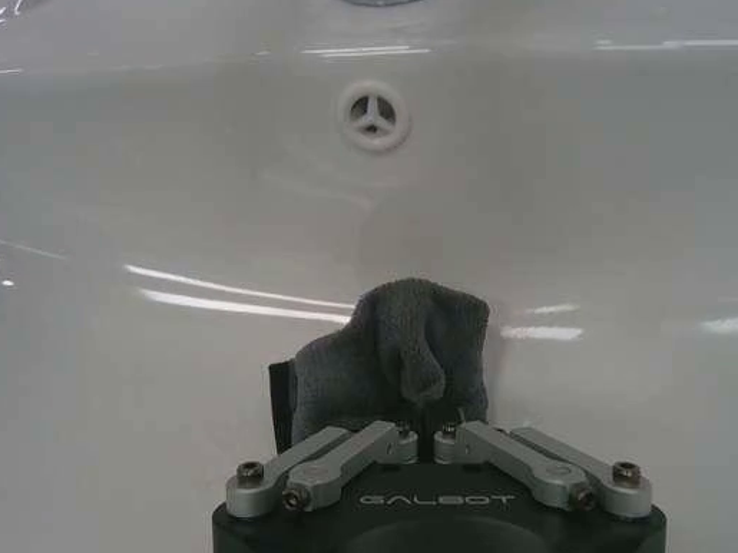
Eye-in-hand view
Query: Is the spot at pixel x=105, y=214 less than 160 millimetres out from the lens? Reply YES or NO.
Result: NO
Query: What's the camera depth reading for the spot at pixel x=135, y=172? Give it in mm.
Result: 272 millimetres
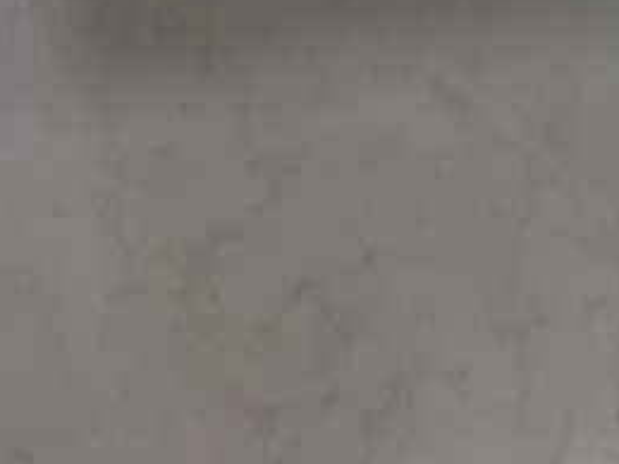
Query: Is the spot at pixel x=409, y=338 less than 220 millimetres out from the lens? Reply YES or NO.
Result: NO
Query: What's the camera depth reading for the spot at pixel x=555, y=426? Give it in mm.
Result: 474 millimetres
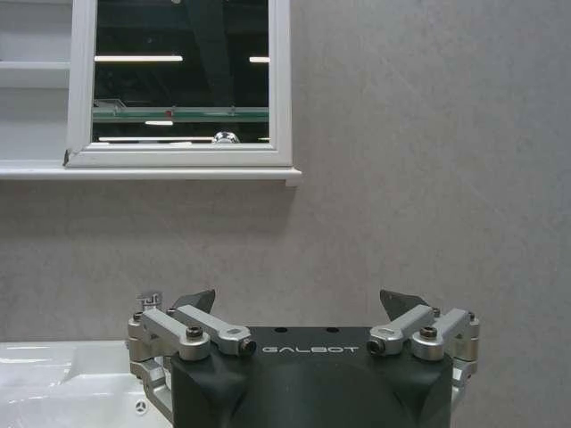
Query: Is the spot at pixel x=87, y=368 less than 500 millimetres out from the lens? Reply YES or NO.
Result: NO
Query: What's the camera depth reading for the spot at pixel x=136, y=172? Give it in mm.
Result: 724 millimetres
